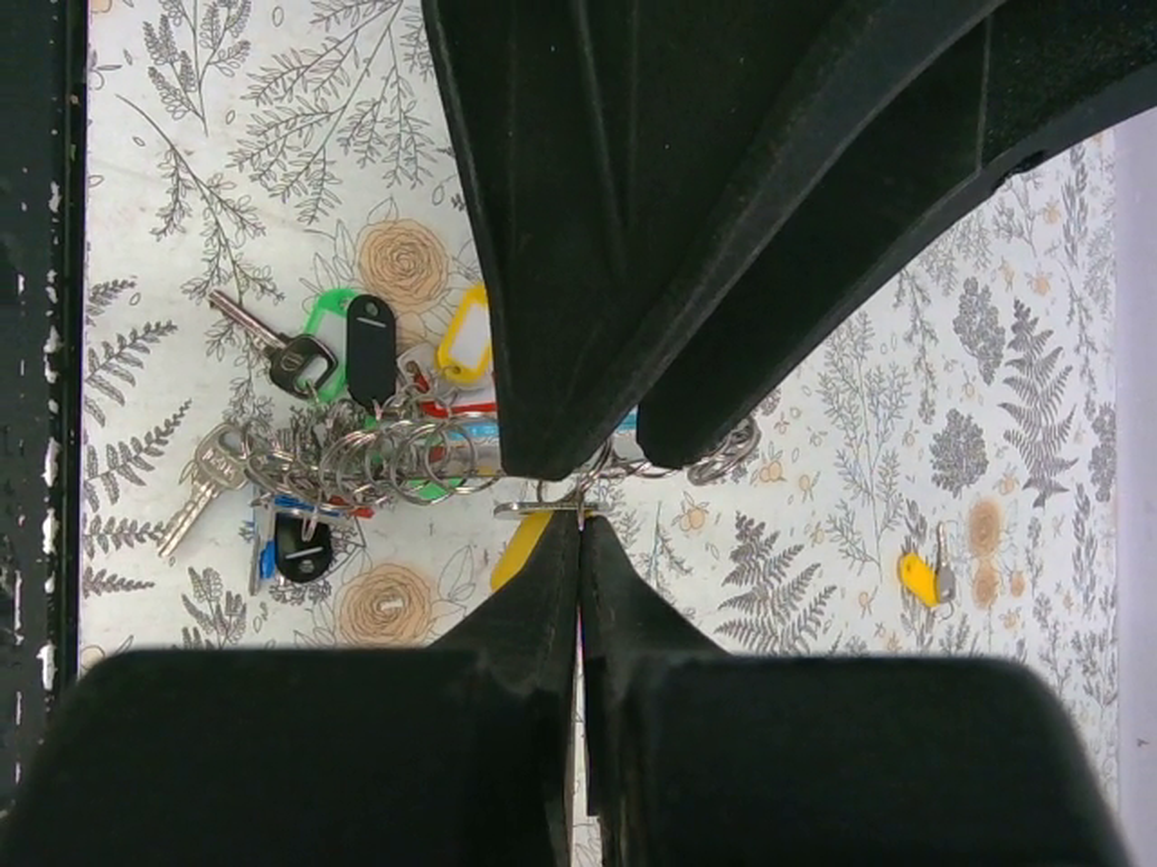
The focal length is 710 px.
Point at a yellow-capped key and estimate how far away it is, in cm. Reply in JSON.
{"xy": [463, 351], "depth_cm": 30.4}
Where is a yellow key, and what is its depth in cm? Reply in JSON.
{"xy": [917, 577], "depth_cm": 44.9}
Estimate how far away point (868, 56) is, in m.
0.070
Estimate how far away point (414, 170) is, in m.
0.302
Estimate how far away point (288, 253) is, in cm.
27.8
